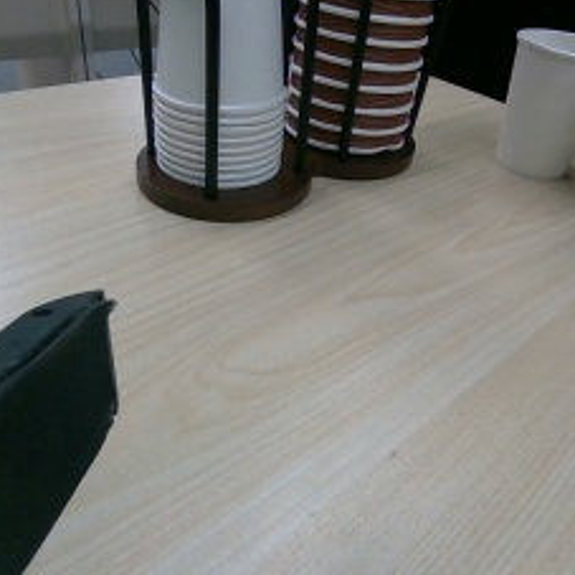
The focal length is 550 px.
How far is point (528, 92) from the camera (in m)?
0.374
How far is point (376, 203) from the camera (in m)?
0.346
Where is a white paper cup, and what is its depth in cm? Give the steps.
Position in the image: (556, 102)
Edge pixels: (545, 178), (574, 34)
Size in the image = √((574 - 545)² + (178 - 34)²) = 147 px
True size ≈ 10.6 cm
Depth = focal length × true size / size in the image = 550 × 10.6 / 147 = 39.7 cm
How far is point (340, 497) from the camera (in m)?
0.179
